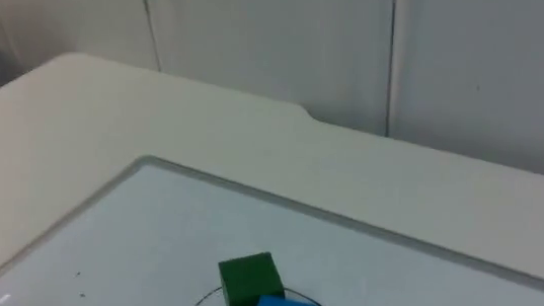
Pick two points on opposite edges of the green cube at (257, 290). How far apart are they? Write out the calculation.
Real size ≈ 5.1 cm
Opposite edges: (225, 300), (282, 284)
Apparent size = √((282 - 225)² + (300 - 284)²) = 59 px
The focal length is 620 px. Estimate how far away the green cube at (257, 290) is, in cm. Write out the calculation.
Depth = focal length · real size / apparent size = 620 · 5.1 / 59 = 53.6 cm
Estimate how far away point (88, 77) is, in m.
1.005
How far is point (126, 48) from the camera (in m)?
1.012
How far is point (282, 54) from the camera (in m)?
0.843
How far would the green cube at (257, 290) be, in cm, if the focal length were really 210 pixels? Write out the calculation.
Depth = focal length · real size / apparent size = 210 · 5.1 / 59 = 18.2 cm
